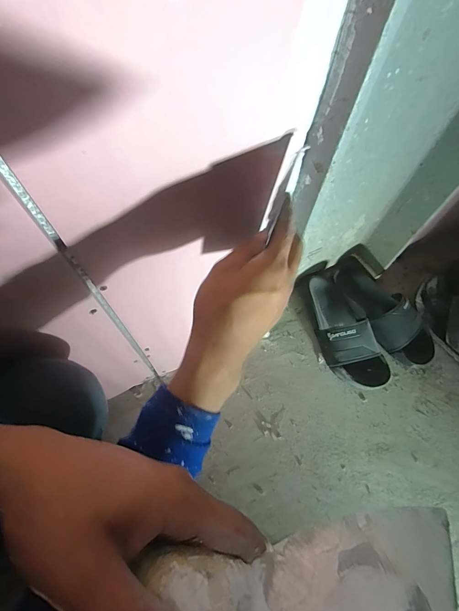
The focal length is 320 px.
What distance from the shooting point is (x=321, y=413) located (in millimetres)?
634

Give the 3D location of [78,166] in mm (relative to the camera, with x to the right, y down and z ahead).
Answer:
(-97, -89, 203)

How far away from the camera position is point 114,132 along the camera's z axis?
196 mm

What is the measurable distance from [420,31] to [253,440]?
2.051 ft

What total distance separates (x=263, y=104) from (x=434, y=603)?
30.0cm

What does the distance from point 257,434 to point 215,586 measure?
49.9 cm

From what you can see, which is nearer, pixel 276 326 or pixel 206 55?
pixel 206 55

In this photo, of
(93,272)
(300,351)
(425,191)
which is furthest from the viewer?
(300,351)

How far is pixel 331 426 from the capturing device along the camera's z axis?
622 mm

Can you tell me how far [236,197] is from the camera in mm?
319

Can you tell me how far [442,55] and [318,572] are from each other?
483mm

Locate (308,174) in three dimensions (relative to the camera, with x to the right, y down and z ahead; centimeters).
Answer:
(7.9, -13.1, 31.6)

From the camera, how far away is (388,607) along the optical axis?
115mm

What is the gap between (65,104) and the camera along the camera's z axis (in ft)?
0.554

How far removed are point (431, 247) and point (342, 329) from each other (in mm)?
388

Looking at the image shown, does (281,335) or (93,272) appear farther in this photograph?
(281,335)

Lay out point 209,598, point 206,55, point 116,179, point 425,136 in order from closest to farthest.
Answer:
point 209,598, point 206,55, point 116,179, point 425,136

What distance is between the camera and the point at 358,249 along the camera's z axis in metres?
0.742

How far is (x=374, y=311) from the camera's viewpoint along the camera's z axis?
2.264ft

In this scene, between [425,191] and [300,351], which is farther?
[300,351]

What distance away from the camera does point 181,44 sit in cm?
17.4

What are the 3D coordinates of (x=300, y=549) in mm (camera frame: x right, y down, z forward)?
(34, 118, 152)

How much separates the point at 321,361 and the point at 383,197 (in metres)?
0.347
